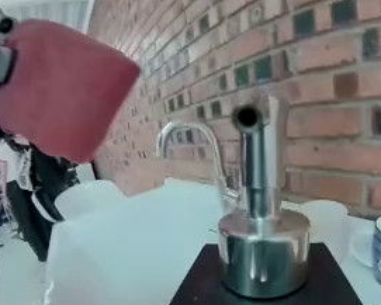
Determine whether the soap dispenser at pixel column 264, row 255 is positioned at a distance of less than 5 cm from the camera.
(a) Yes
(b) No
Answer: (b)
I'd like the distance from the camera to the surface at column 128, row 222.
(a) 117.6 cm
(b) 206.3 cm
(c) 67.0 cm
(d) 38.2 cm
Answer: (c)
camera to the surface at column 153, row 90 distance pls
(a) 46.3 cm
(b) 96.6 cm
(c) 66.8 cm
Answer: (b)
